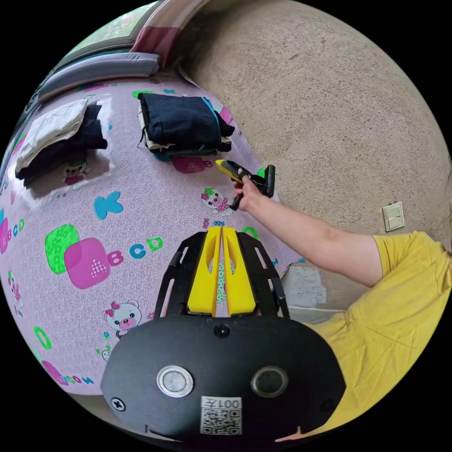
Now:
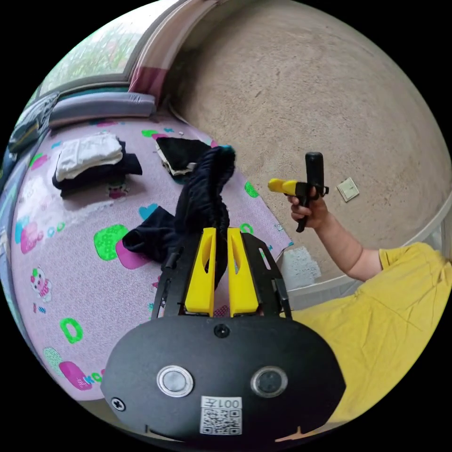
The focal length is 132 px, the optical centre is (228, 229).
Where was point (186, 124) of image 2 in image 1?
[194, 86]
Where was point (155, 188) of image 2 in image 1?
[123, 166]
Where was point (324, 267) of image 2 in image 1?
[332, 296]
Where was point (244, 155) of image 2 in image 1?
[263, 130]
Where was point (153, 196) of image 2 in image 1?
[117, 180]
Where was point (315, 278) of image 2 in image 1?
[318, 304]
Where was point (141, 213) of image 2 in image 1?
[95, 208]
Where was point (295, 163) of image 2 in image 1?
[336, 158]
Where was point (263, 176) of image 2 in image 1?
[286, 164]
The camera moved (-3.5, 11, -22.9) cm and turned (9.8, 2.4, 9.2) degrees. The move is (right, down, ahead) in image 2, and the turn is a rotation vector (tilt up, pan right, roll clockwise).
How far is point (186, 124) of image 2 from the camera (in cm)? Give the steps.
Same point in image 1: (194, 86)
Lens distortion: too large to triangulate
Estimated depth ~ 103.6 cm
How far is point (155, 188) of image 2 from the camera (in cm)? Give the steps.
Same point in image 1: (123, 166)
Lens distortion: too large to triangulate
Estimated depth ~ 57.7 cm
